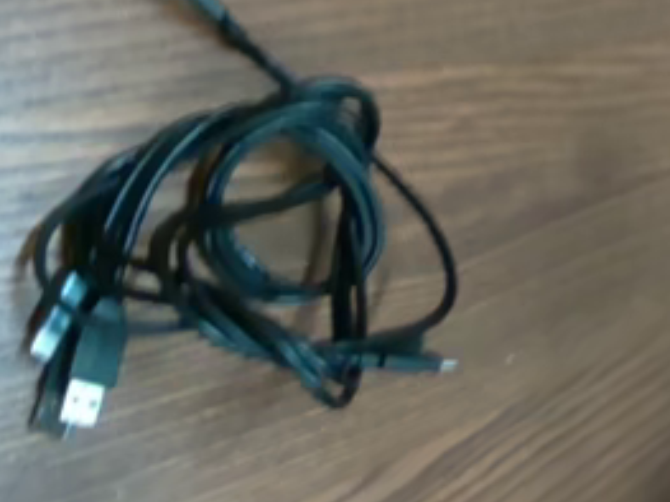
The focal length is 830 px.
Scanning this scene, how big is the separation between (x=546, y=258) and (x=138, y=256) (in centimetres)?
21.2

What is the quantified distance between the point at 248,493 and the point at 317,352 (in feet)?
0.29

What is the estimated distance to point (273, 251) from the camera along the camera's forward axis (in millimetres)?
330

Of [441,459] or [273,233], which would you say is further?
[441,459]

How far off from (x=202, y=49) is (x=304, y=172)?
6.2cm

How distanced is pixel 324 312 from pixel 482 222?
0.325 feet

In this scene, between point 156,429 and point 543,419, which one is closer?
point 156,429

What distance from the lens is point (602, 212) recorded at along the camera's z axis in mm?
443

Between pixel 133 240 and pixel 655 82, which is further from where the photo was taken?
pixel 655 82

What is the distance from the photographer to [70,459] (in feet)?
0.92

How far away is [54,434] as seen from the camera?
0.28 m

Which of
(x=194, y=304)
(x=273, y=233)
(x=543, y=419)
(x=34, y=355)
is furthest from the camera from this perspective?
(x=543, y=419)

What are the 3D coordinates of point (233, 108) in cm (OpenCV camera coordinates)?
(-3.6, -5.1, 29.9)

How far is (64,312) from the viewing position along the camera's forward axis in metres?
0.27

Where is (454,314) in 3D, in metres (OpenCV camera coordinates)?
(0.055, 0.029, 0.378)

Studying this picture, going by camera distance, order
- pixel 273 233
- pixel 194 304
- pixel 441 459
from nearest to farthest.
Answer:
pixel 194 304
pixel 273 233
pixel 441 459

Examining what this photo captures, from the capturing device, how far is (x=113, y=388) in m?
0.29

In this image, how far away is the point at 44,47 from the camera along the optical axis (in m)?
0.29

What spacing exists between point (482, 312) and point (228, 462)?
0.14 metres

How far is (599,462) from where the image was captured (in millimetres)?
422

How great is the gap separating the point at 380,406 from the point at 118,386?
4.49 inches

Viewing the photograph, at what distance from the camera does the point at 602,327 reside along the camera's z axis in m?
0.43

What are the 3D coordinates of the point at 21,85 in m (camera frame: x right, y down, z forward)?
(-0.105, -0.056, 0.284)
